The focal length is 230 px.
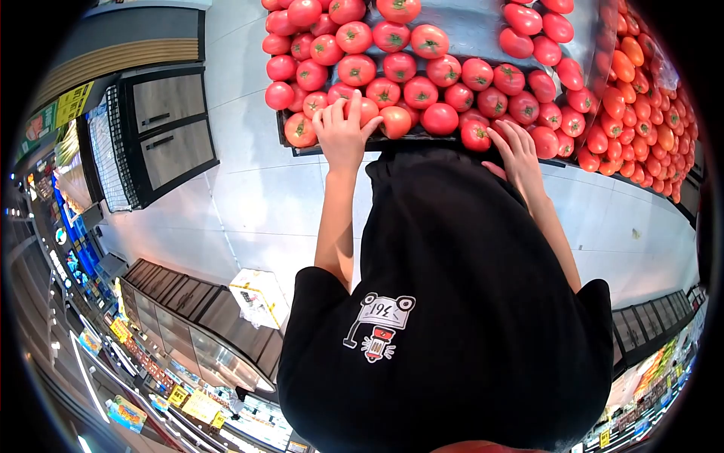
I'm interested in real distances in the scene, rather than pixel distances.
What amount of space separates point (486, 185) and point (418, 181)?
119 millimetres

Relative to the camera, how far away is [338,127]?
15.12 inches

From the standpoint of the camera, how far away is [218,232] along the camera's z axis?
2.05 meters

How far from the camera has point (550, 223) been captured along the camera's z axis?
1.094 feet

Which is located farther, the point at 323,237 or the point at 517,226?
the point at 323,237

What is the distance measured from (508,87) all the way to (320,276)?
496 millimetres

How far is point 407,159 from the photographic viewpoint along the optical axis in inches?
18.11

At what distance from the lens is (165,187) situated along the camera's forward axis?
44.70 inches

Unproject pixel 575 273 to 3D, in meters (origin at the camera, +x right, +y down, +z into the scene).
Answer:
(0.427, 0.073, 0.309)

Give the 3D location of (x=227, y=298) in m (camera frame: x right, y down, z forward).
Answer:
(-1.406, 0.644, 2.081)

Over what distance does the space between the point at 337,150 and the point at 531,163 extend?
1.210ft

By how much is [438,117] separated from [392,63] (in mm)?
135

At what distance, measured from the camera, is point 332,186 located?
449 millimetres

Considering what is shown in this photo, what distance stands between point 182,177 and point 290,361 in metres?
1.71

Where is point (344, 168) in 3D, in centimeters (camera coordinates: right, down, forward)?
(-3.2, -13.0, 43.0)

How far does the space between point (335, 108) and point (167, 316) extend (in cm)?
322.7

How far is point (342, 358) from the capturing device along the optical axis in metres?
0.22

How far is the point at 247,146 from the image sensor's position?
4.946 ft

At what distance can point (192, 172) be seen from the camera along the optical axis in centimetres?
135.2
